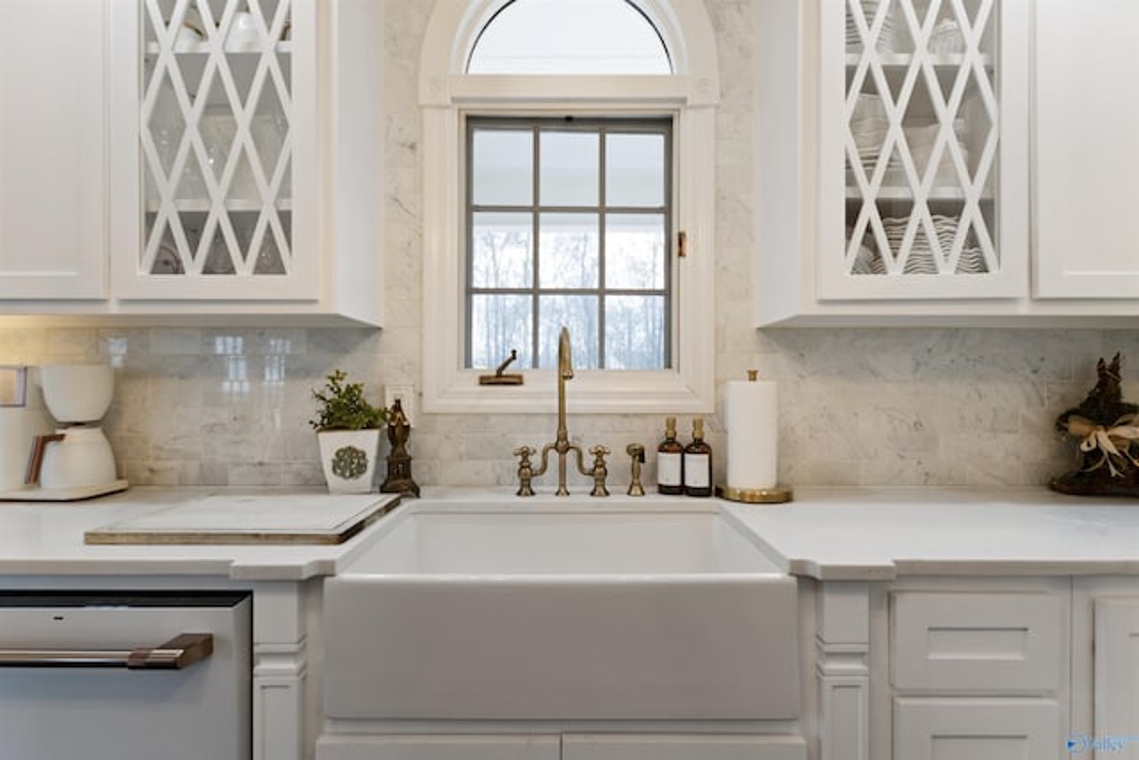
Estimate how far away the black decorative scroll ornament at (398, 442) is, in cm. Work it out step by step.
Edge pixels: (400, 399), (400, 495)
Physical size ≈ 25.2 cm
Size in the image = 495 - 399 = 96 px
Focal length ≈ 630 px
Distance from the camera = focal length * physical size / size in the image = 630 * 25.2 / 96 = 165.4 cm
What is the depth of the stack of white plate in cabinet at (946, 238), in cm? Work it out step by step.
Edge pixels: (869, 265), (986, 262)
Physical size ≈ 26.6 cm
Size in the image = sqrt((986 - 869)^2 + (265 - 262)^2) = 117 px
Distance from the camera = focal length * physical size / size in the image = 630 * 26.6 / 117 = 143.2 cm
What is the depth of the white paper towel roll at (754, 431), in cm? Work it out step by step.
Edge pixels: (750, 372), (750, 490)
Physical size ≈ 29.3 cm
Size in the image = 490 - 372 = 118 px
Distance from the camera = focal length * physical size / size in the image = 630 * 29.3 / 118 = 156.4 cm
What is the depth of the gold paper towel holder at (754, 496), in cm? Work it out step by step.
Edge pixels: (715, 494), (793, 494)
Physical size ≈ 19.4 cm
Size in the image = 793 - 715 = 78 px
Distance from the camera = focal length * physical size / size in the image = 630 * 19.4 / 78 = 156.7 cm
